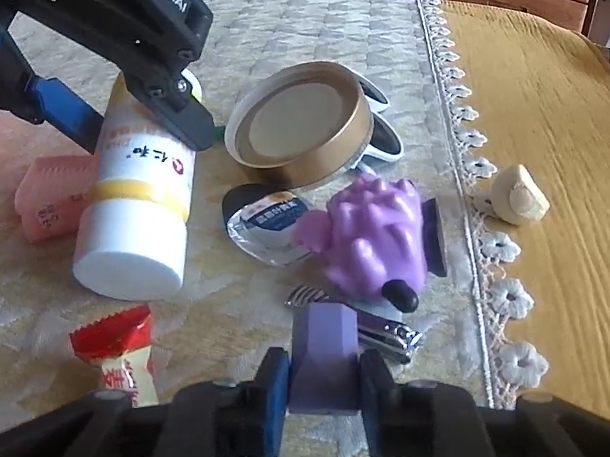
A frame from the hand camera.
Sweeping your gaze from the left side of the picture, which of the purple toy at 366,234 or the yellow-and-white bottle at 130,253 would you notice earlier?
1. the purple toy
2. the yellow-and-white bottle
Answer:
2
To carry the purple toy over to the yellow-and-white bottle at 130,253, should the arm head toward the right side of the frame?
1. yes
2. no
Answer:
2
